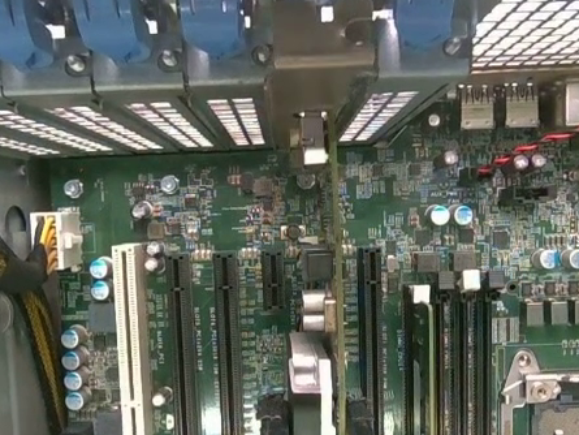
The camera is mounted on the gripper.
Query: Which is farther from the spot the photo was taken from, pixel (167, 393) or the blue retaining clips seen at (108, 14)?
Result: pixel (167, 393)
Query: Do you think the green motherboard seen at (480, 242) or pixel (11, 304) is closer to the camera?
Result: pixel (11, 304)
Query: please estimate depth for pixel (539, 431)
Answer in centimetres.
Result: 21.9 cm
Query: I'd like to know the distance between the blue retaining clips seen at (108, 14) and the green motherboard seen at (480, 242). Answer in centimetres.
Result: 17.7 cm
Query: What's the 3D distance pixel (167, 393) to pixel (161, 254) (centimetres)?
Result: 6.1 cm
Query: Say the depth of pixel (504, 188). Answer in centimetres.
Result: 22.1 cm
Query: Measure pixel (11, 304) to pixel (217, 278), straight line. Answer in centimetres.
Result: 7.9 cm
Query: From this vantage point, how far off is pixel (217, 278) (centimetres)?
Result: 21.5 cm
